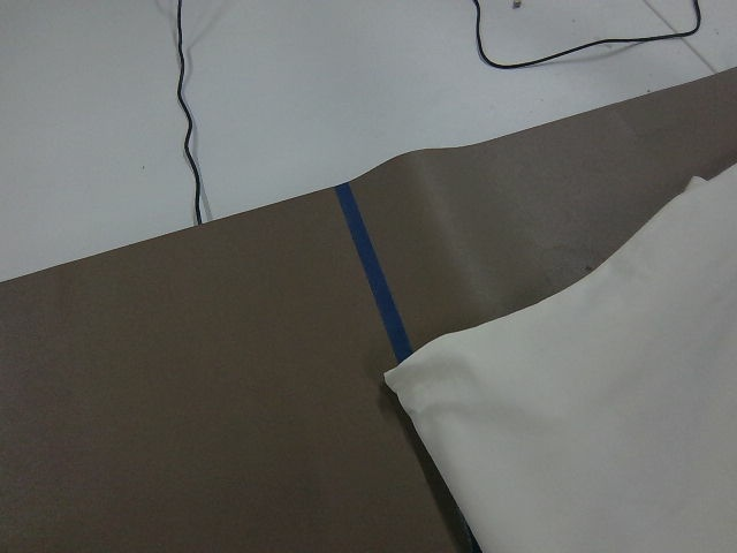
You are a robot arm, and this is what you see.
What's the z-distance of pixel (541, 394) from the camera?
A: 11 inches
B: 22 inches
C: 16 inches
A
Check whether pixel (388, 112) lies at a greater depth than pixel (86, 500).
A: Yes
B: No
A
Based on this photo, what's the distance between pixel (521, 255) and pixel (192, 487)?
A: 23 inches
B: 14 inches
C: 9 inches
C
